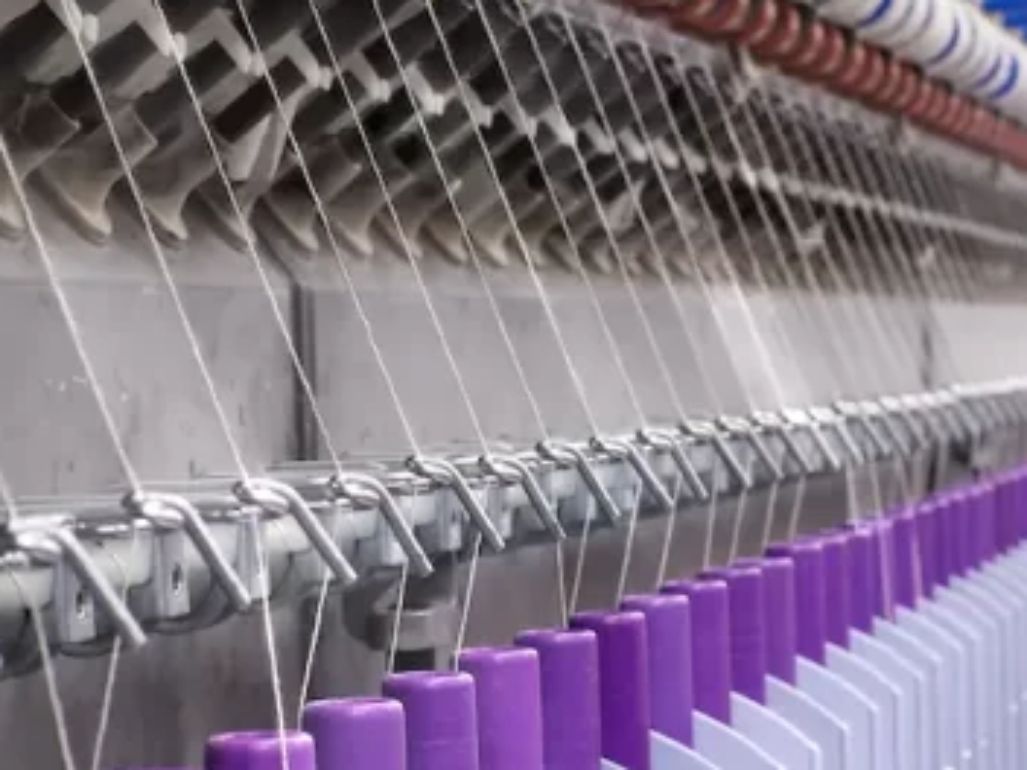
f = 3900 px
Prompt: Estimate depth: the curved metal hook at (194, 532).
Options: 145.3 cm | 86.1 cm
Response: 86.1 cm

